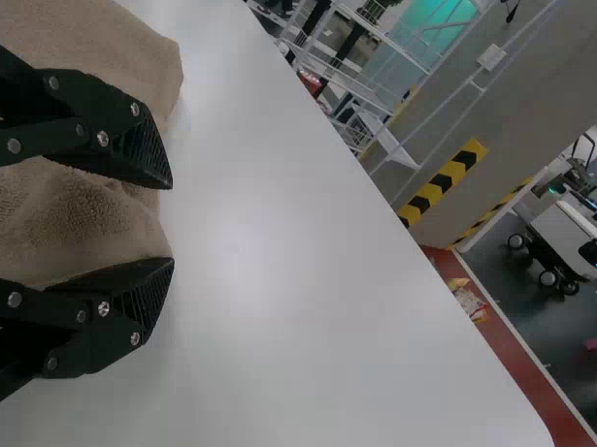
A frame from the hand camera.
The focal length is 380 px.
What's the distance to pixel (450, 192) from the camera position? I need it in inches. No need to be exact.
93 inches
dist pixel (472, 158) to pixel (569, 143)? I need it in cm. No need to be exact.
81 centimetres
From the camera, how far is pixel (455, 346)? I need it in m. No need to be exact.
0.41 metres
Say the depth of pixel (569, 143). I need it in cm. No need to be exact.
243 centimetres
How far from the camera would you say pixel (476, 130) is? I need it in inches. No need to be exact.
85 inches
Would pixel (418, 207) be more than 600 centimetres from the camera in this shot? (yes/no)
no
